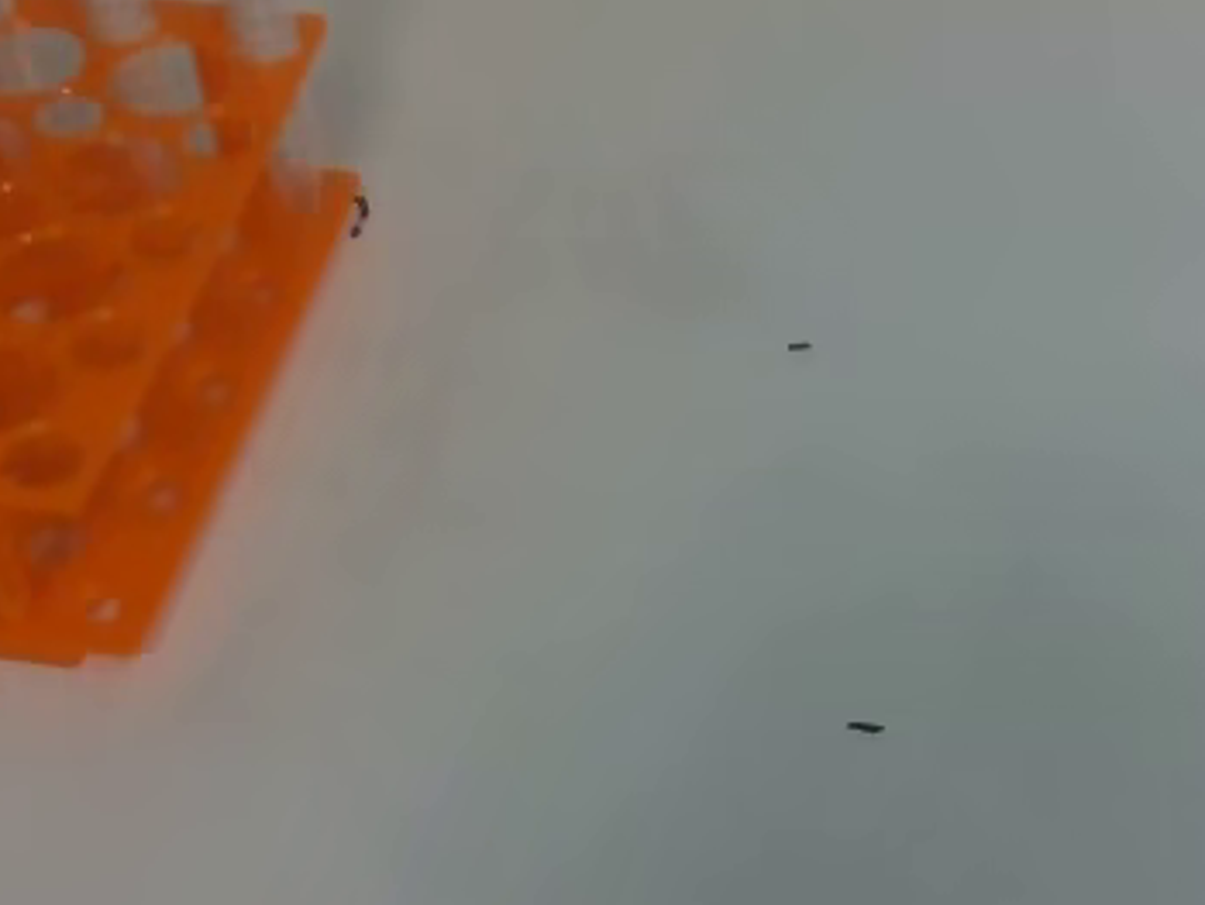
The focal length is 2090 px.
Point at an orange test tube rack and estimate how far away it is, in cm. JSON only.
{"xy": [67, 277], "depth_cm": 47.0}
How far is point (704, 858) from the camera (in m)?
0.436
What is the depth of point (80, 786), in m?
0.443
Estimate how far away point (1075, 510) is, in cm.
50.1
